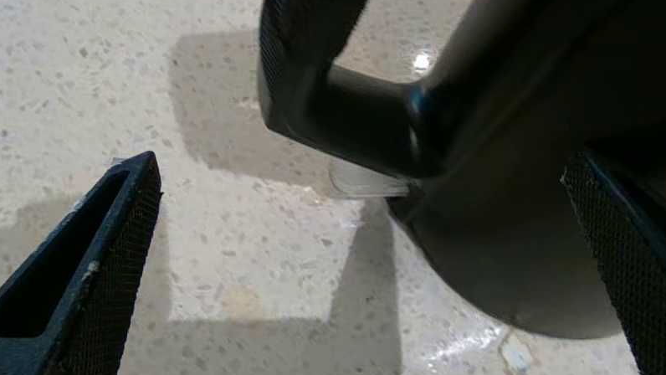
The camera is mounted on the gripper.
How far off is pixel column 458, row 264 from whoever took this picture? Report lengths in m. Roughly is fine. about 0.20 m
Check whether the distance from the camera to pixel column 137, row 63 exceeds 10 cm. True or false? true
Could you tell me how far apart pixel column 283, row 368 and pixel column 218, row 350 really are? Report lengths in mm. about 24 mm
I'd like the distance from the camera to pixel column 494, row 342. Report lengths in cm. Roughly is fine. about 21 cm
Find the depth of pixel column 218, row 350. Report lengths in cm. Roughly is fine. about 19 cm
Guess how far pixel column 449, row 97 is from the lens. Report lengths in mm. about 154 mm
